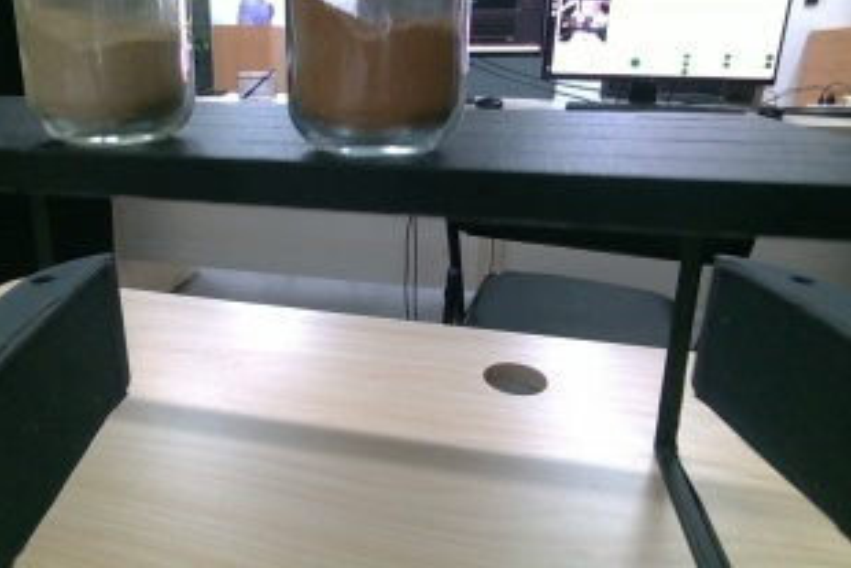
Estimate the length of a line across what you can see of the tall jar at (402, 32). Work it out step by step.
Physical size ≈ 5.3 cm
Edges: (289, 32), (465, 32)
Size in the image = 465 - 289 = 176 px
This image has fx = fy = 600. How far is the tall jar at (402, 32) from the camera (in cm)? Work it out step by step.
Distance from the camera = focal length * physical size / size in the image = 600 * 5.3 / 176 = 18.1 cm
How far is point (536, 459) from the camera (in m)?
0.38
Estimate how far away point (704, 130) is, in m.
0.26
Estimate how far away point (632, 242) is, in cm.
89.3
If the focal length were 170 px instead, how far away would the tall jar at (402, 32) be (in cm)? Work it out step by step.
Distance from the camera = focal length * physical size / size in the image = 170 * 5.3 / 176 = 5.1 cm
